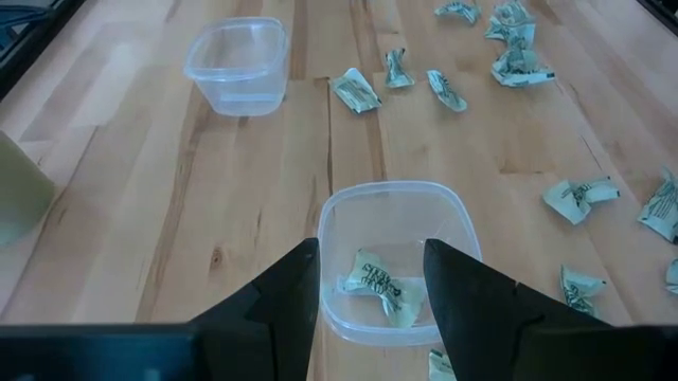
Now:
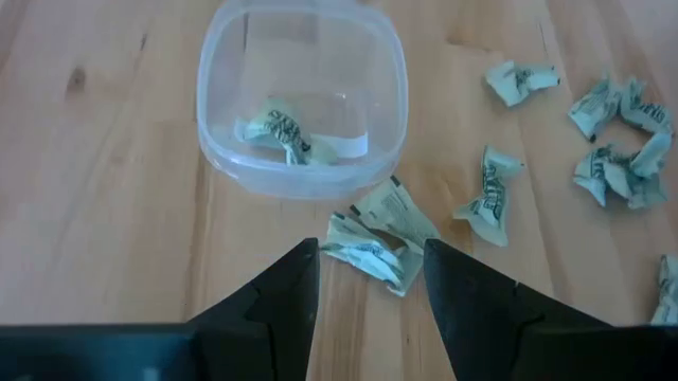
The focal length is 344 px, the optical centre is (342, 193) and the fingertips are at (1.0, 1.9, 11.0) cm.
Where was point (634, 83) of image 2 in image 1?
out of view
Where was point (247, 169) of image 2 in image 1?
[357, 332]
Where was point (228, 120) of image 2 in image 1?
[331, 277]
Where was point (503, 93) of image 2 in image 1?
[566, 213]
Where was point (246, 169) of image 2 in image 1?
[356, 332]
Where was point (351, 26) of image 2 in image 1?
[418, 194]
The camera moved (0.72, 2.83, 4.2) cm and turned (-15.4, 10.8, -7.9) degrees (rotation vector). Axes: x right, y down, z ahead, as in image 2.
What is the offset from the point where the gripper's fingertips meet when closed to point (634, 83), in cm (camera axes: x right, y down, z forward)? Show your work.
Same point in image 1: out of view, so can't triangulate
Depth ≈ 23.4 cm
Right of the camera ≈ 20.1 cm
Down from the camera ≈ -7.6 cm
Offset = (right, down, depth) − fingertips = (20.1, -7.6, 23.4) − (1.0, 1.9, 11.0) = (19.1, -9.5, 12.4) cm
Would closing now pinch that exact spot? no
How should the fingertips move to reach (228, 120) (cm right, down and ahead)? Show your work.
Same point in image 1: (331, 277)
Lens distortion: small
Corrected for the turn = (331, 277) rotated by (15.4, -10.8, 7.9) degrees = (261, 177)
Shift in y = 177 − 120 = 57 px
Pixels from centre = 177 − 193 = -16 px
Depth = (focal length × move down − pixels from centre × move ahead) ÷ shift = (344 × 2.83 − (-16) × 4.2) ÷ 57 = (973.52 − (-67.2)) ÷ 57 = 1040.72 ÷ 57 = 18.3 cm
Right of the camera = (x − centre x) × depth ÷ focal length = (228 − 342) × 18.3 ÷ 344 = -6.1 cm
Down from the camera = (y − centre y) × depth ÷ focal length = (120 − 193) × 18.3 ÷ 344 = -3.9 cm
Offset = (right, down, depth) − fingertips = (-6.1, -3.9, 18.3) − (1.0, 1.9, 11.0) = (-7.1, -5.8, 7.3) cm
Would closing now pinch that exact spot? no
